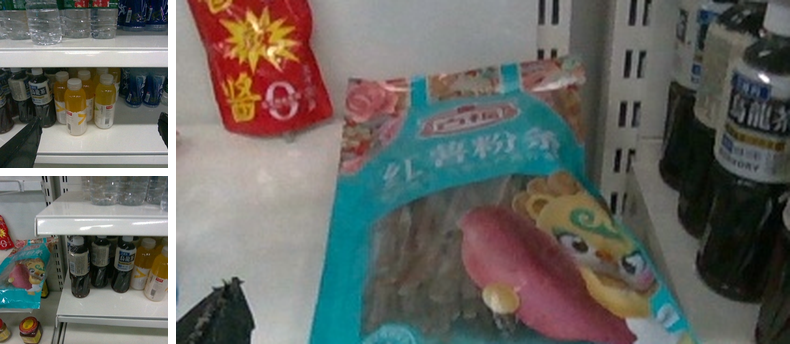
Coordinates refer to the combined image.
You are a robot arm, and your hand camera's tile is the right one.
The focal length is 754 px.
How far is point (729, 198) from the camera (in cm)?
49.6
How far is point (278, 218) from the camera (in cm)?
52.6
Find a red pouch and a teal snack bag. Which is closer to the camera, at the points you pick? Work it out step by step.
Red pouch: at (255, 39), depth ~ 59.7 cm
Teal snack bag: at (507, 279), depth ~ 39.4 cm
Depths: 39.4 < 59.7
Closer: teal snack bag
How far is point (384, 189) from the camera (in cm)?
51.1
